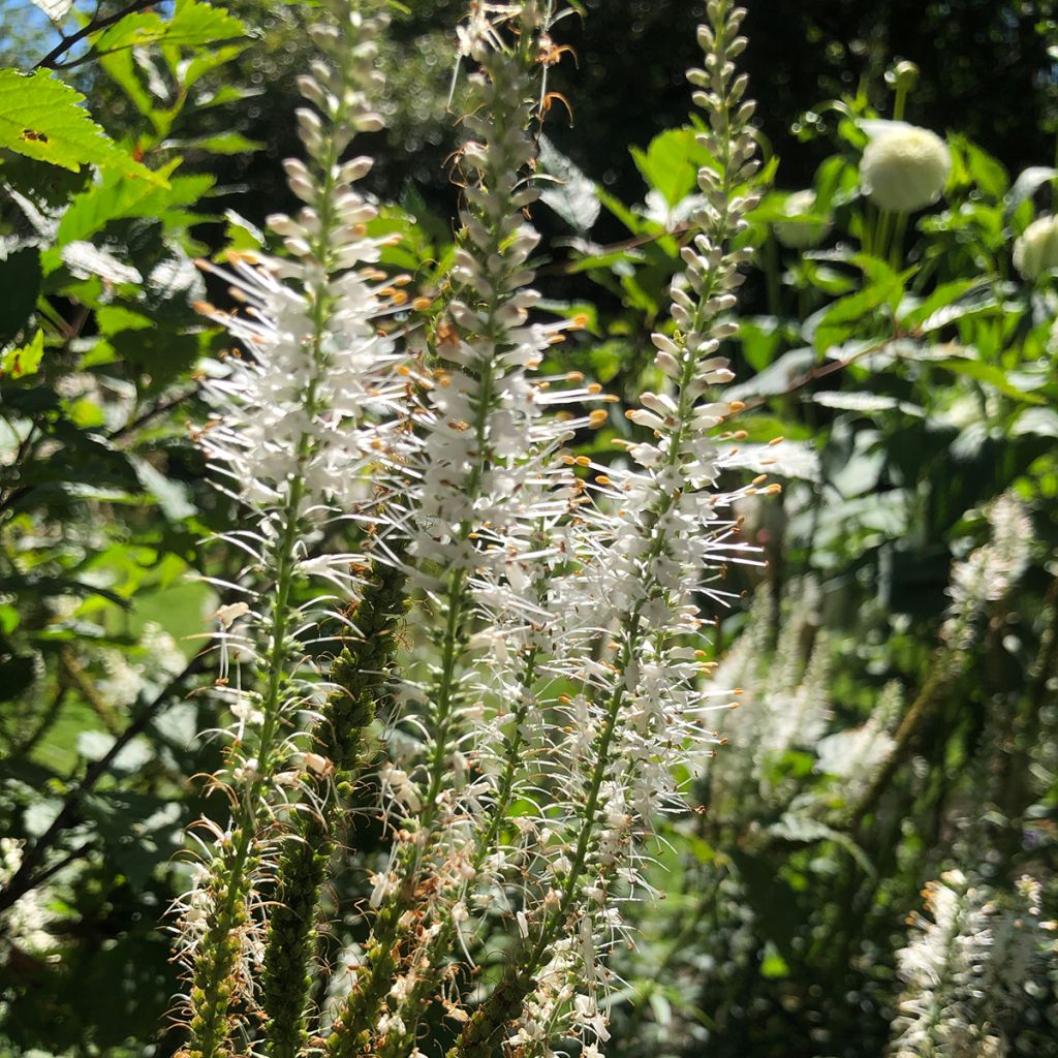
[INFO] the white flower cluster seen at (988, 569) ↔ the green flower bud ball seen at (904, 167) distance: 16 cm
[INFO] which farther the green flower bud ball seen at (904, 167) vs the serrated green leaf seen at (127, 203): the green flower bud ball
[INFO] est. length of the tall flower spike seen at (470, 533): 22 cm
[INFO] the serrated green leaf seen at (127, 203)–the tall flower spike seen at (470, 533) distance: 20 cm
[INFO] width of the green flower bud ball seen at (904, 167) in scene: 3 cm
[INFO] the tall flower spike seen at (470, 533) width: 3 cm
